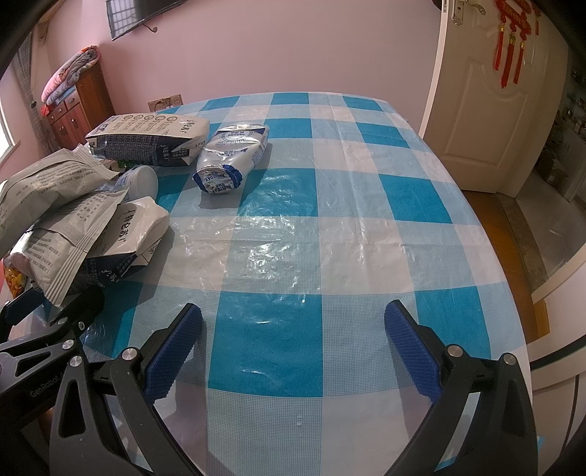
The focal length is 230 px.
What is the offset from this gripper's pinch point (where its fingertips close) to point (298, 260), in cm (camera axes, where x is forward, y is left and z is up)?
(0.5, -0.1, 2.6)

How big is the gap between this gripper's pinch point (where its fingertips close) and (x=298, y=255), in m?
0.030

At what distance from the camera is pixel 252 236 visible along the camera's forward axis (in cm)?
14.4

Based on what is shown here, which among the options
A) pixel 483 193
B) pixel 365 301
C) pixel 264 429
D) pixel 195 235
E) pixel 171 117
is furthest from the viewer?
pixel 483 193

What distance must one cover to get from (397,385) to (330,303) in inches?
2.33

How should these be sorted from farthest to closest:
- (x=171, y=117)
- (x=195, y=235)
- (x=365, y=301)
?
1. (x=171, y=117)
2. (x=195, y=235)
3. (x=365, y=301)

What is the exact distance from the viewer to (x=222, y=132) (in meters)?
0.186

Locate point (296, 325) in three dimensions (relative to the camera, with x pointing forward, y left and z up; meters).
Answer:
(0.111, 0.000, -0.042)

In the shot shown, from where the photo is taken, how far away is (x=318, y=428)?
0.259ft

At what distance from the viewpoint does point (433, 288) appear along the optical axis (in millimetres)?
121

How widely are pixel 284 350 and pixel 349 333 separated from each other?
0.034 meters

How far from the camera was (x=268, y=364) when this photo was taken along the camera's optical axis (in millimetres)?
99

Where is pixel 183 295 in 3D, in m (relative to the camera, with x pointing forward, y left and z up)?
(0.120, 0.066, -0.031)

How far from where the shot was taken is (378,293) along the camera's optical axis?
12.1 centimetres

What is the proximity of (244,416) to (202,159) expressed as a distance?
0.177 meters

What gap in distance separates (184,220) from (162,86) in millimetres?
1695

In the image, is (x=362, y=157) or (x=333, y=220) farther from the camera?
(x=362, y=157)

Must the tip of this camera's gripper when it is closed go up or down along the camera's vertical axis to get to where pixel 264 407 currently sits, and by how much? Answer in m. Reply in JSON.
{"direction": "down", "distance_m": 0.042}

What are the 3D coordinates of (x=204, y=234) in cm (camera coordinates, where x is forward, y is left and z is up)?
(14.5, 6.1, 0.5)

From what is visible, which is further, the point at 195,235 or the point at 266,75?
the point at 266,75

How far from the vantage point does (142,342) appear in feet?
0.328

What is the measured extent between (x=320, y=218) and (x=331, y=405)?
0.378 feet

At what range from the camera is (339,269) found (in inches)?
5.14

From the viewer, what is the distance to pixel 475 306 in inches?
4.37

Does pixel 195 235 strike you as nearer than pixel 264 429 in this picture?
No

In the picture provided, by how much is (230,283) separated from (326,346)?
6.4 cm

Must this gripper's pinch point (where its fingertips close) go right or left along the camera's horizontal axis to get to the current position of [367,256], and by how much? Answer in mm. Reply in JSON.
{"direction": "right", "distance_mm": 44}
